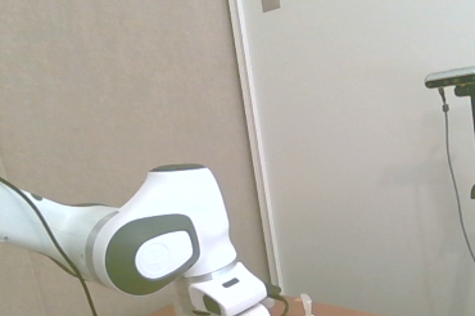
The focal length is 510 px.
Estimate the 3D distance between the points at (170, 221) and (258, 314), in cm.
15.4
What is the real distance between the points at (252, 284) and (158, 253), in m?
0.125
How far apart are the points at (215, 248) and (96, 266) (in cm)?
13.7
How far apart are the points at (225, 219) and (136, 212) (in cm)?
11.4
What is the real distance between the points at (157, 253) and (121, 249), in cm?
3.7
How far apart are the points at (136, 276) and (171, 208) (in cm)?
8.7
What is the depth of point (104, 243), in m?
0.532
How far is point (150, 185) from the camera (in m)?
0.578
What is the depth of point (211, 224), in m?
0.603
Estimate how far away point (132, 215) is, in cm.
54.7
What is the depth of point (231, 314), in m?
0.587
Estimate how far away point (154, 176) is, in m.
0.585
